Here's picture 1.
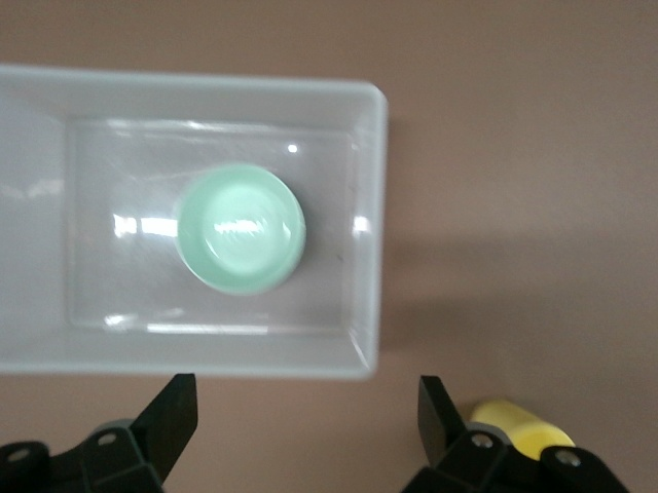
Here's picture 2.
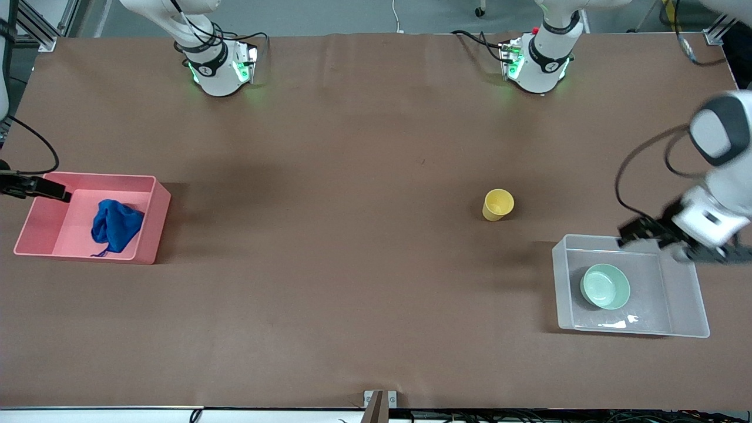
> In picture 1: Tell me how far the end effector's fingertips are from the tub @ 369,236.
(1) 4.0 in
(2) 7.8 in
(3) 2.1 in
(2)
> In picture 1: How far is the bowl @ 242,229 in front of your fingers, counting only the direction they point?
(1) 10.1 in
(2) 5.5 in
(1)
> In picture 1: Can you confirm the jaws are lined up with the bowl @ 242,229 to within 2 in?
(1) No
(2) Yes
(1)
